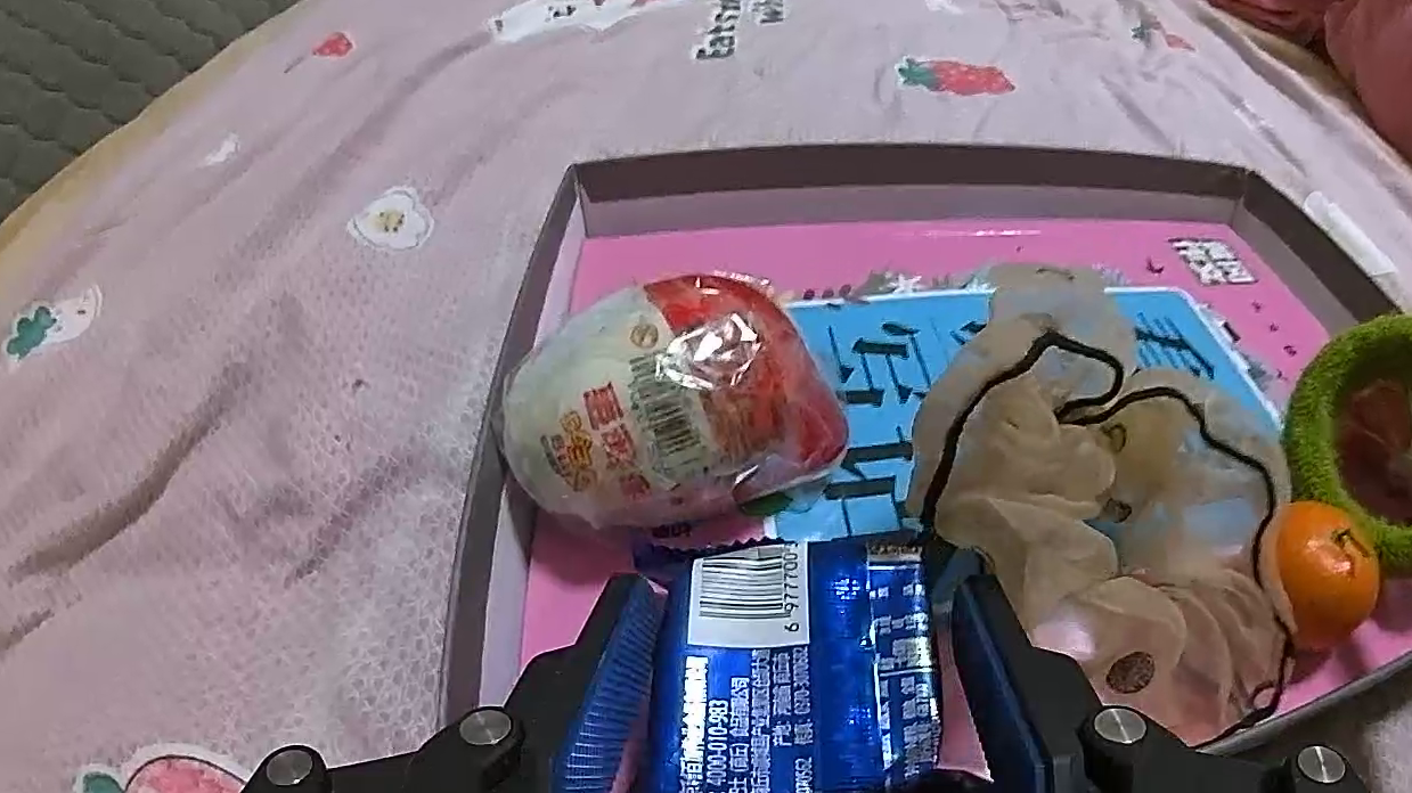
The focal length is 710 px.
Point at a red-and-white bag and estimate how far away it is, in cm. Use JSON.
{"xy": [669, 408], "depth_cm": 13.6}
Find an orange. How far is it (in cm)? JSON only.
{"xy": [1324, 572], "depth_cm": 12.3}
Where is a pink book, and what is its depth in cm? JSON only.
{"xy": [1060, 247], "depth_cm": 25.7}
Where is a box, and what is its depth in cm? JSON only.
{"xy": [902, 166], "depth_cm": 25.9}
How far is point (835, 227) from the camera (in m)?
0.259
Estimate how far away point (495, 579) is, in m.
0.135
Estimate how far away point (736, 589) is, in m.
0.125
